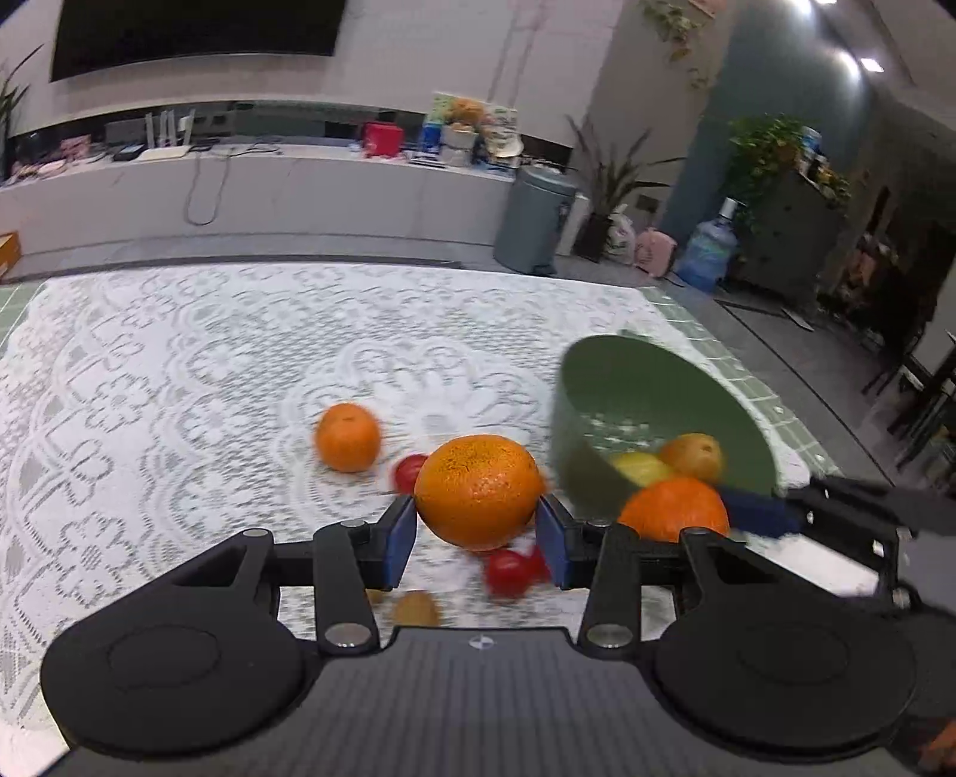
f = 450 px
> Give me the width of the large orange at (x=479, y=486), please. Answer in centimeters. Format: JSON
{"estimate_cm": 4.0}
> Camera distance of the large orange at (x=479, y=486) in centimeters? Format: JSON
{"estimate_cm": 13.7}
> Out of the grey bin at (x=542, y=195) and the green bowl at (x=625, y=392), which is closer in? Format: JSON
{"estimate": "green bowl"}
